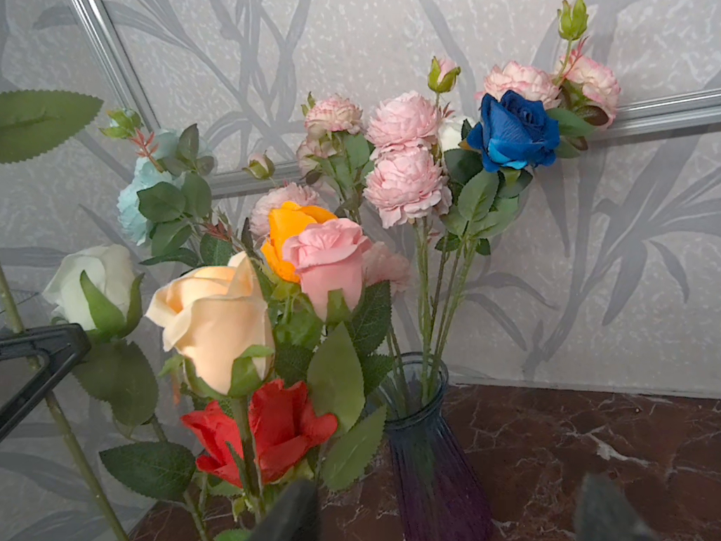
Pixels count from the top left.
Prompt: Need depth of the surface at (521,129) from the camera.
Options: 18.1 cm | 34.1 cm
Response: 34.1 cm

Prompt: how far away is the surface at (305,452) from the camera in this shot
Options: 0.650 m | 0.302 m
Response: 0.302 m

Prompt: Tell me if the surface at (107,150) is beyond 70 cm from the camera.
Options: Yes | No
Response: Yes

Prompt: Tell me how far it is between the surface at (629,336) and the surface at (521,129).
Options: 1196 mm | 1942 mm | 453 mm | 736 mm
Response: 453 mm

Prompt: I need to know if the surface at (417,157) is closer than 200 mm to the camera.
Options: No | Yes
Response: No

